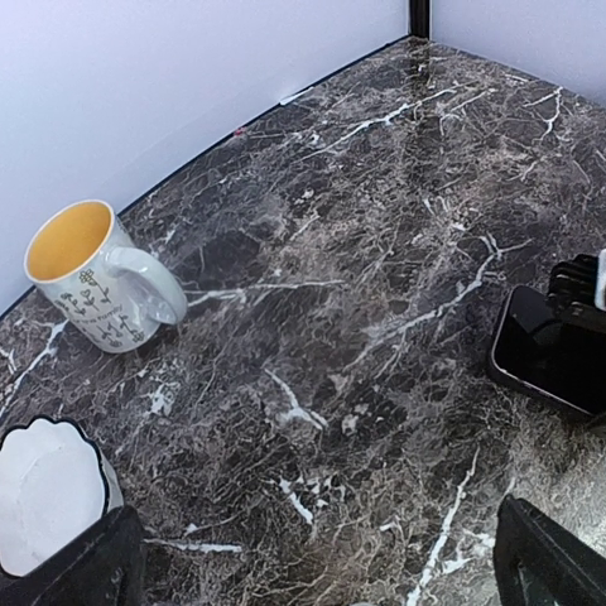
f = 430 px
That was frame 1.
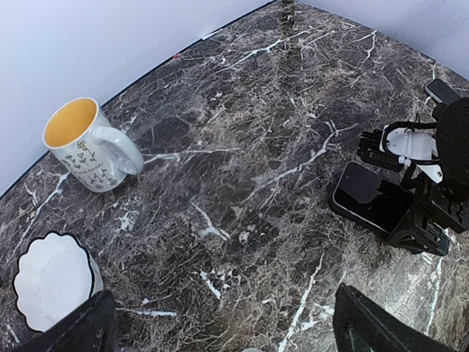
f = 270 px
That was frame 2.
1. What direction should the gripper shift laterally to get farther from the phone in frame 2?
Left
